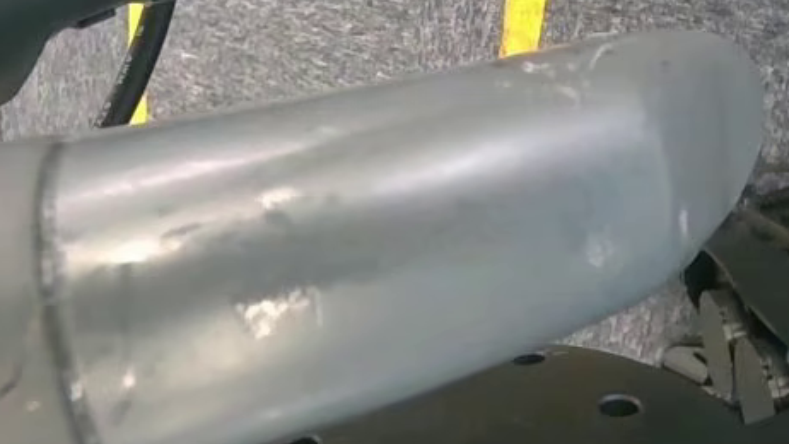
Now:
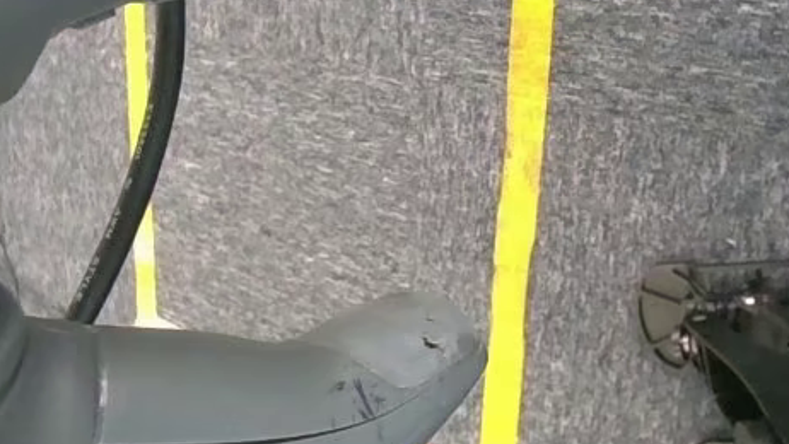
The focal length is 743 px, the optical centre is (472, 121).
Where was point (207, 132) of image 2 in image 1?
[204, 20]
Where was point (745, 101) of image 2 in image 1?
[746, 3]
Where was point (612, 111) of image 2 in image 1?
[610, 12]
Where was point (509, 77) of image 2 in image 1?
out of view
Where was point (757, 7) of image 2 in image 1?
out of view
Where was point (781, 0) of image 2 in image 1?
out of view
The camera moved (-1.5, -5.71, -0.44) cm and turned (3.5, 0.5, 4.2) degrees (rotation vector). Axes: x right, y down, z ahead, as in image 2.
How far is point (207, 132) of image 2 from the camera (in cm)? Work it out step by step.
Same point in image 1: (204, 20)
Lens distortion: small
Corrected for the turn = (204, 20) rotated by (-3.5, -0.5, -4.2) degrees = (193, 86)
Shift in y = 86 - 132 = -46 px
Pixels from centre = 86 - 121 = -35 px
Depth = (focal length × move down - pixels from centre × move ahead) / shift = (743 × (-5.71) - (-35) × (-0.44)) / (-46) = (-4242.53 - 15.4) / (-46) = -4257.93 / (-46) = 92.6 cm
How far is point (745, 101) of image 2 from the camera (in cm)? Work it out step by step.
Same point in image 1: (746, 3)
Lens distortion: small
Corrected for the turn = (746, 3) rotated by (-3.5, -0.5, -4.2) degrees = (729, 30)
Shift in y = 30 - 101 = -71 px
Pixels from centre = 30 - 121 = -91 px
Depth = (focal length × move down - pixels from centre × move ahead) / shift = (743 × (-5.71) - (-91) × (-0.44)) / (-71) = (-4242.53 - 40.04) / (-71) = -4282.57 / (-71) = 60.3 cm
